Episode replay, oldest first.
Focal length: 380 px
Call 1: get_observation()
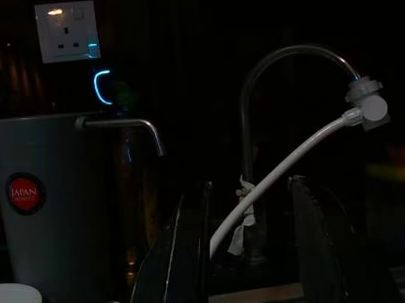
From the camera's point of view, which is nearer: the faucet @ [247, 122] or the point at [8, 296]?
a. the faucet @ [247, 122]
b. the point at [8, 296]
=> b
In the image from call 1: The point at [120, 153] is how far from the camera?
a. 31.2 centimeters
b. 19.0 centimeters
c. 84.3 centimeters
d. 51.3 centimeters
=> d
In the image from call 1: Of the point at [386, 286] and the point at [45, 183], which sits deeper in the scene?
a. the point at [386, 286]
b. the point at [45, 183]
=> b
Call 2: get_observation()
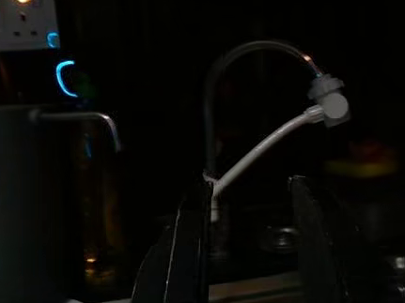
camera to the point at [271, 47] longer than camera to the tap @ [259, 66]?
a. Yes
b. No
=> b
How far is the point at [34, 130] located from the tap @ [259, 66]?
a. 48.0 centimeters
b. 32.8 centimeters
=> b
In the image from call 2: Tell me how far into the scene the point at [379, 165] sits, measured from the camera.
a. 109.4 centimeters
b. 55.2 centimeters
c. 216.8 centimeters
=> b
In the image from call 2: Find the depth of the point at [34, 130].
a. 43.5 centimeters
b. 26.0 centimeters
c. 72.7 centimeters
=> a
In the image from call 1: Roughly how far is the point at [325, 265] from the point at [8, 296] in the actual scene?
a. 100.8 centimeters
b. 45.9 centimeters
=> b
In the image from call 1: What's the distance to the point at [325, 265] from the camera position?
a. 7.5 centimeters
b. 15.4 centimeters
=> a
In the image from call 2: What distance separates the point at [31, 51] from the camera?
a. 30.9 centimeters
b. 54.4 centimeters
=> b
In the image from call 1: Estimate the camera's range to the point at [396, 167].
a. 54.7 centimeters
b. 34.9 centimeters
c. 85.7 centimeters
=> a
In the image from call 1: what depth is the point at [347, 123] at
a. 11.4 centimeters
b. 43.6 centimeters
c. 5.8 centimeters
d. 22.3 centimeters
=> b
